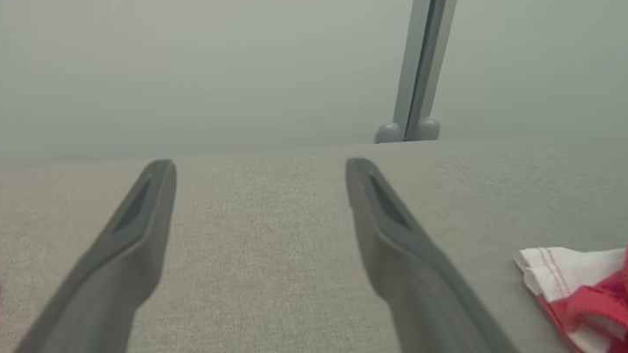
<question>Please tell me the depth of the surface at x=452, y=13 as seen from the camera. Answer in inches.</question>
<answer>26 in</answer>
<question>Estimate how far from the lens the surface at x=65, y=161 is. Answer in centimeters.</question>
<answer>63 cm</answer>
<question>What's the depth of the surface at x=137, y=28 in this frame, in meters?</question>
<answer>0.55 m</answer>
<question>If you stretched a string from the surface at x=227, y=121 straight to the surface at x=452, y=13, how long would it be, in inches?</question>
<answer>15 in</answer>
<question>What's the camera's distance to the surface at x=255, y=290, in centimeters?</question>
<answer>26 cm</answer>
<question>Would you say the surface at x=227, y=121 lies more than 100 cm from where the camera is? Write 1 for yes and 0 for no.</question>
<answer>0</answer>
